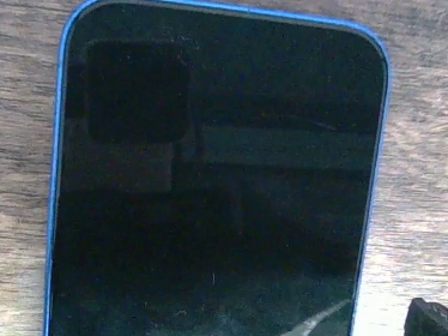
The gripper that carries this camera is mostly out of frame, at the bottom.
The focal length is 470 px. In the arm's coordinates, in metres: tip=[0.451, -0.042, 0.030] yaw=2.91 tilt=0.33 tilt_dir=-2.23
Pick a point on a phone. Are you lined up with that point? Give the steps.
Phone: pixel (217, 129)
Going straight down, the gripper lands at: (186, 305)
Offset right in the picture ≈ 0.007 m
Offset up in the picture ≈ 0.041 m
Picture right, in the arm's axes = (cos(yaw), sin(yaw)) = (cos(2.91), sin(2.91)) = (-0.973, 0.230)
Picture up, in the arm's axes = (-sin(yaw), cos(yaw)) = (-0.230, -0.973)
Move = offset right * picture right + offset up * picture up = 0.007 * (-0.973, 0.230) + 0.041 * (-0.230, -0.973) = (-0.016, -0.038) m
Goal = tip + move = (0.451, -0.042) + (-0.016, -0.038) = (0.435, -0.080) m
Distance to move = sqrt((-0.016)^2 + (-0.038)^2) = 0.041 m
Lined up (within 0.02 m)? 0.041 >= 0.02, so no
